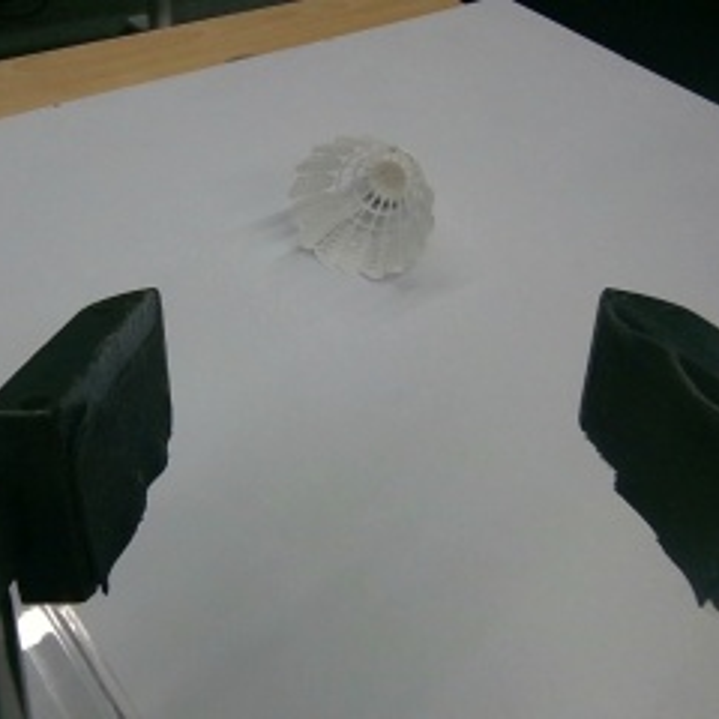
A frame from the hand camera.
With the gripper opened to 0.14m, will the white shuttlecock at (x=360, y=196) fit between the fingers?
yes
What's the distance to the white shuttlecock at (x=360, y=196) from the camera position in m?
0.285
